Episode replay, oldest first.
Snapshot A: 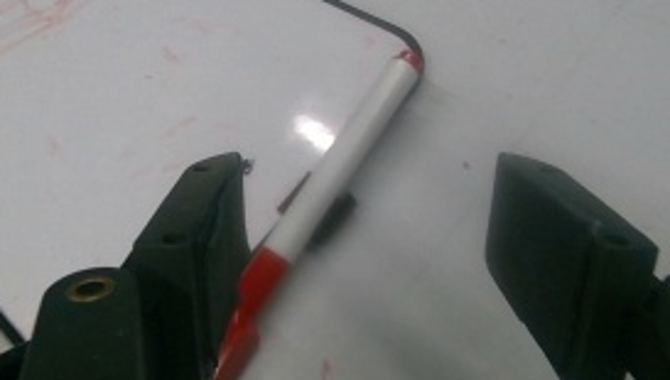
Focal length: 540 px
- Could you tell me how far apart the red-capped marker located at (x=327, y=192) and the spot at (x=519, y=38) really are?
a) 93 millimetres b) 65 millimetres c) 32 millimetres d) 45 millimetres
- a
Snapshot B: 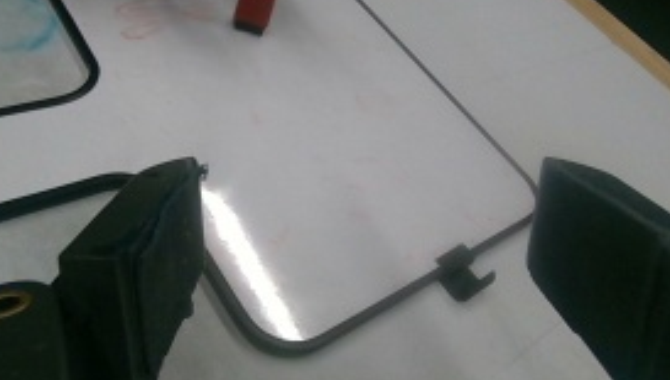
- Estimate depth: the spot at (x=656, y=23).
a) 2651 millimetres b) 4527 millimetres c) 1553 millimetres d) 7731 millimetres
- c
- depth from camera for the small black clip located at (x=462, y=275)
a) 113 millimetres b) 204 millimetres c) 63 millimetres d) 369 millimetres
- b
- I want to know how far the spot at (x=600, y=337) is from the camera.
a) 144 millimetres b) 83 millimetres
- b
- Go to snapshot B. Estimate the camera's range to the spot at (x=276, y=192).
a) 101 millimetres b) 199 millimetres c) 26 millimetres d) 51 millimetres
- b
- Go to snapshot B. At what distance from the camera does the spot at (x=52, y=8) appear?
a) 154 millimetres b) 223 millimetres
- b
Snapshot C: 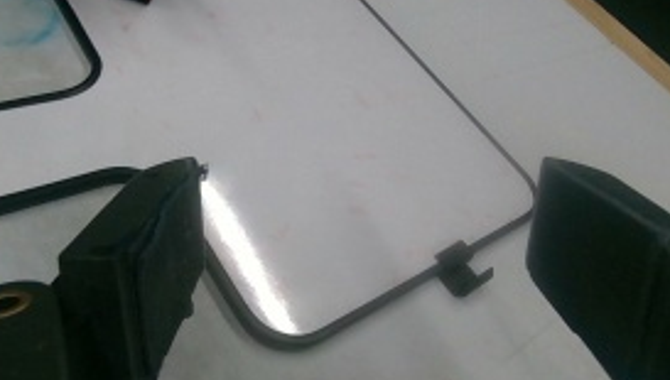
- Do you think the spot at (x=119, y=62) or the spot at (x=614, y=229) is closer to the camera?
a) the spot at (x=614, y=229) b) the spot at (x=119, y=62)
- a
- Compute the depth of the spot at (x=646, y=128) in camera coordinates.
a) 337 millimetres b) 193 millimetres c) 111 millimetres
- a
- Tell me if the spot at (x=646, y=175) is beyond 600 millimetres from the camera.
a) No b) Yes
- a
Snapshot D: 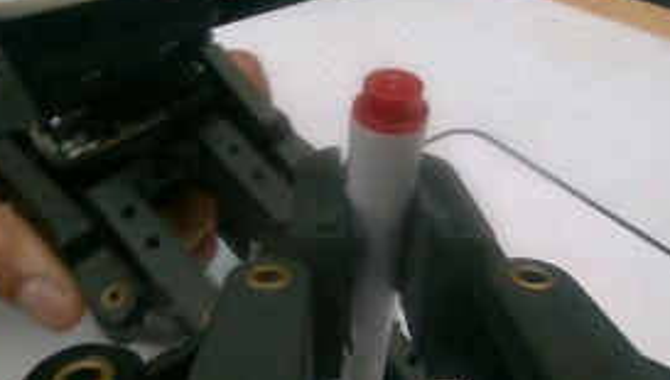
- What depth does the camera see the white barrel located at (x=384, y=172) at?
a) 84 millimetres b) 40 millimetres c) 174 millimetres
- a
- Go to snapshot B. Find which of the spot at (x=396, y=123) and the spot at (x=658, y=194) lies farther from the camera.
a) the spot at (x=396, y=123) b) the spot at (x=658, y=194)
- b
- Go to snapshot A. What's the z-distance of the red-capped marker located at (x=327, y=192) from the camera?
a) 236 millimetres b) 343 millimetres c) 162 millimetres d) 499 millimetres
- c
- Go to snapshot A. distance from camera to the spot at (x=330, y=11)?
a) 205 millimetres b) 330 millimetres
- a
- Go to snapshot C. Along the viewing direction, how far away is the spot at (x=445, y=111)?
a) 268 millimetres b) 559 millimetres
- a
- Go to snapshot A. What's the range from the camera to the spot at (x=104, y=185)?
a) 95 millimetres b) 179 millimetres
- b
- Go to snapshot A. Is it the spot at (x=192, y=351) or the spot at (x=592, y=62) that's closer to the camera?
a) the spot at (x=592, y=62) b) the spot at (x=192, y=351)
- b
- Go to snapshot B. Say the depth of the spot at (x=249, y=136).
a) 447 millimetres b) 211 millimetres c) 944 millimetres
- b
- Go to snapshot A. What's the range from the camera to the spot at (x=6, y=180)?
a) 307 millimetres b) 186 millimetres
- b
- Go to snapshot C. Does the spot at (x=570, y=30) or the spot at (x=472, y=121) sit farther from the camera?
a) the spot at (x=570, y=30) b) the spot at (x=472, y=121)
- a
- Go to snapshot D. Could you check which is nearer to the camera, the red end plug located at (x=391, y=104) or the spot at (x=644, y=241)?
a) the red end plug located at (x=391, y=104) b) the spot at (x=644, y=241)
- a
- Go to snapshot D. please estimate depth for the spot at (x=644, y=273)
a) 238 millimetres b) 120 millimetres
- a
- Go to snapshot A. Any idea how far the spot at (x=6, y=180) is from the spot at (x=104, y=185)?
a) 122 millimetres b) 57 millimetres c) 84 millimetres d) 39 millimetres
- d
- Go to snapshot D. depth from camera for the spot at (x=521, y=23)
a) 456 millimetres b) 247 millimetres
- a
